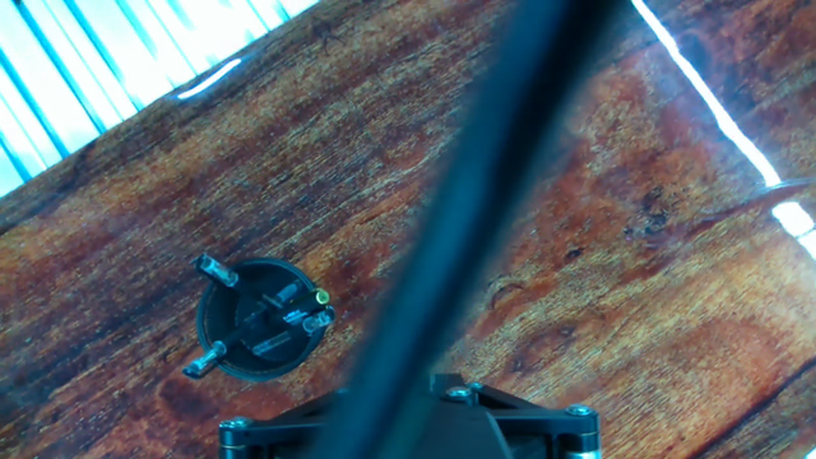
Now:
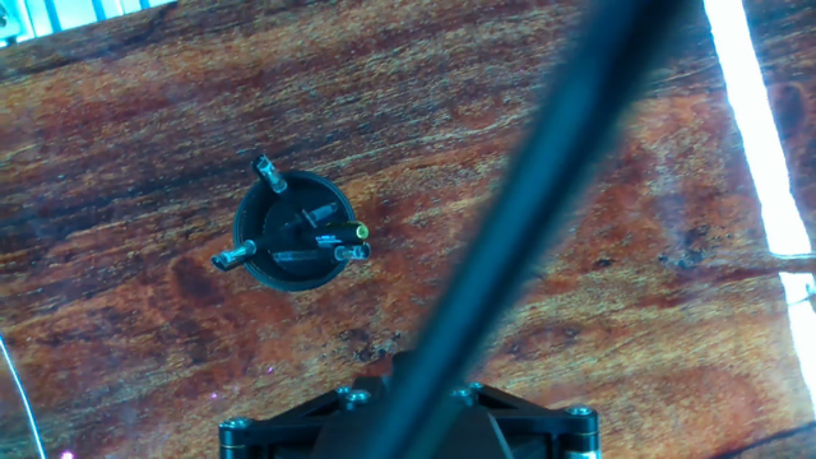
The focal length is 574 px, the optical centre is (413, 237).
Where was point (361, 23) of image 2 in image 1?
[271, 106]
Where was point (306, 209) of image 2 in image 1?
[268, 294]
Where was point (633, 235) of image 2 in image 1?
[591, 218]
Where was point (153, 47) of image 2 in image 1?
[83, 190]
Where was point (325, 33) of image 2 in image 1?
[241, 126]
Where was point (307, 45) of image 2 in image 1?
[227, 141]
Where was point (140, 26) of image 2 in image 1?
[65, 174]
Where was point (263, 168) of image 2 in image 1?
[207, 267]
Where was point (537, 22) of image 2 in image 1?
[433, 53]
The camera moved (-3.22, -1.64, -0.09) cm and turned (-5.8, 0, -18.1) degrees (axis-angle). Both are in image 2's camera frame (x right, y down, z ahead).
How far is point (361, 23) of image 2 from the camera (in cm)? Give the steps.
Match in image 1: (271, 106)
Lens distortion: small
Corrected for the turn = (271, 106) rotated by (5.8, 0, 18.1) degrees = (325, 5)
Shift in x = 325 - 361 = -36 px
Pixels from centre = 325 - 413 = -88 px
Depth = (focal length * move right - pixels from centre * move ahead) / shift = (574 * (-3.22) - (-88) * (-0.09)) / (-36) = (-1848.28 - 7.92) / (-36) = -1856.2 / (-36) = 51.6 cm
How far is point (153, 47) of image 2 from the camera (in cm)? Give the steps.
Match in image 1: (83, 190)
Lens distortion: small
Corrected for the turn = (83, 190) rotated by (5.8, 0, 18.1) degrees = (116, 29)
Shift in x = 116 - 153 = -37 px
Pixels from centre = 116 - 413 = -297 px
Depth = (focal length * move right - pixels from centre * move ahead) / shift = (574 * (-3.22) - (-297) * (-0.09)) / (-37) = (-1848.28 - 26.73) / (-37) = -1875.01 / (-37) = 50.7 cm
